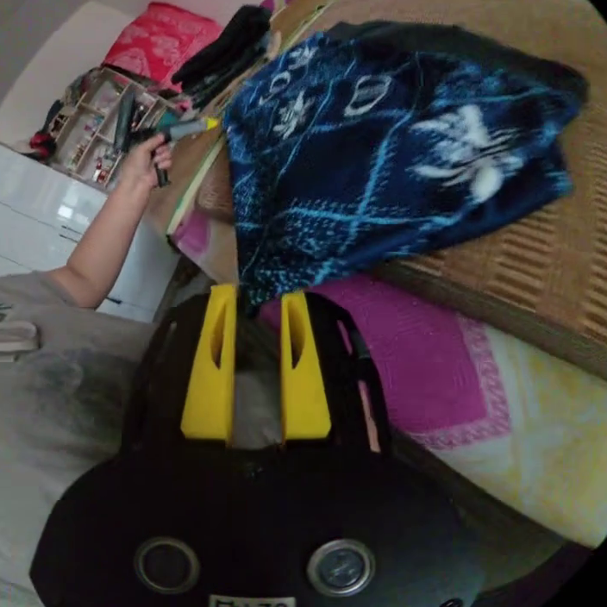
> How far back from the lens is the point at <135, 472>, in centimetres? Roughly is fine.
4 cm.
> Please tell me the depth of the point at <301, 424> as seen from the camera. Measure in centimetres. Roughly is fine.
6 cm.
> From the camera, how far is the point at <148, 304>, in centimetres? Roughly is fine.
262 cm.
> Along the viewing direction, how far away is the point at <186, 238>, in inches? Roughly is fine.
19 in.
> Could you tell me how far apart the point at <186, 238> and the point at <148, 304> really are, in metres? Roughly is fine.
2.70 m.
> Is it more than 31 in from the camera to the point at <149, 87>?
Yes.
